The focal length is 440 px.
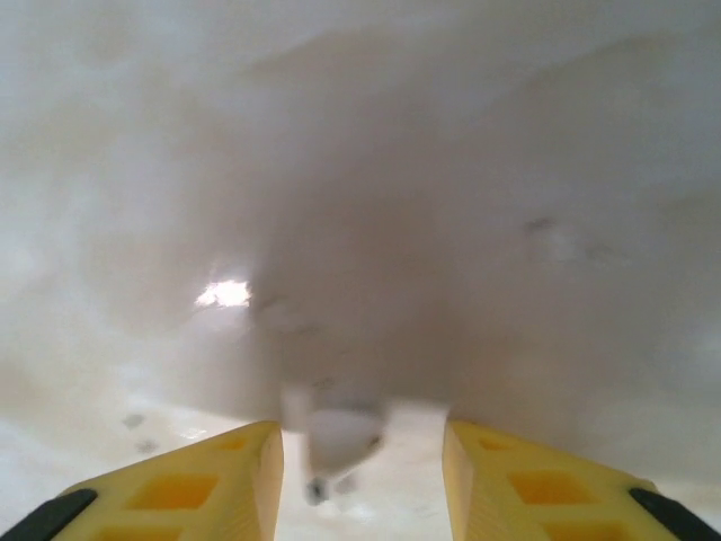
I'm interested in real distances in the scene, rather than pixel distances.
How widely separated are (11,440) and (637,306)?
151 millimetres

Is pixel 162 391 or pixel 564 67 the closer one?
pixel 564 67

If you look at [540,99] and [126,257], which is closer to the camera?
[540,99]

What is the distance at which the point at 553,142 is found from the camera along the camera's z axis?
2.62 inches

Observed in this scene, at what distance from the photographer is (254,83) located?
70mm

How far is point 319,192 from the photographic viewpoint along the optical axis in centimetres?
7.5

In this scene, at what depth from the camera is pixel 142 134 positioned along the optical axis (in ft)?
0.249

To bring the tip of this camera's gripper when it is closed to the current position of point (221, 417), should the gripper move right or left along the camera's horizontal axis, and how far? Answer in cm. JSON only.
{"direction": "left", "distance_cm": 3.3}

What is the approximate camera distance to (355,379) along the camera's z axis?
91mm

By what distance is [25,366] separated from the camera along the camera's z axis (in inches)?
4.10

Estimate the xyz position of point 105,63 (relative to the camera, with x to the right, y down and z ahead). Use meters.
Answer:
(-0.042, -0.035, 0.072)

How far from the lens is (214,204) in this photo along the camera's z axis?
3.12 inches

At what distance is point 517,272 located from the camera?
76 mm

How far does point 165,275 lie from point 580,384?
8.3 centimetres

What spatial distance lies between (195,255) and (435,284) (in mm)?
45

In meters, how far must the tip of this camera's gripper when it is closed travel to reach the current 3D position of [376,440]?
0.004

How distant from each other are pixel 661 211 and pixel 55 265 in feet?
0.368

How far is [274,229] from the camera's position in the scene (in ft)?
0.261

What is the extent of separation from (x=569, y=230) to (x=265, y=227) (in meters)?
0.052

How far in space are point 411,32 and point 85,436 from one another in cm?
11.9

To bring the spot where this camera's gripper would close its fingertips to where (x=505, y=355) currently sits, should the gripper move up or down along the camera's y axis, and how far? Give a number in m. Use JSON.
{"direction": "up", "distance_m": 0.020}

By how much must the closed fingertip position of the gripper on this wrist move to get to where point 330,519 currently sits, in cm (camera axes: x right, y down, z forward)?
(-0.8, 2.6, 1.7)

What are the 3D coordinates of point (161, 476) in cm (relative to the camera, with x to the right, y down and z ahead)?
(-3.2, 3.2, 7.0)

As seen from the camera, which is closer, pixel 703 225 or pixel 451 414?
pixel 703 225

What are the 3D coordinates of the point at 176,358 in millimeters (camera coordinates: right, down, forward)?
(-40, 18, 96)
